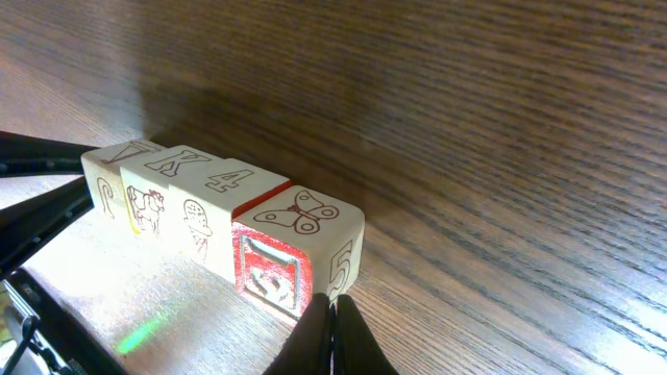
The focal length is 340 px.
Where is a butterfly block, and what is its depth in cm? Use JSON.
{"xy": [297, 235], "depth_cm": 9.5}
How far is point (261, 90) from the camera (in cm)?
11.6
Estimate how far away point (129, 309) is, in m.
0.270
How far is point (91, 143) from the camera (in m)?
0.203
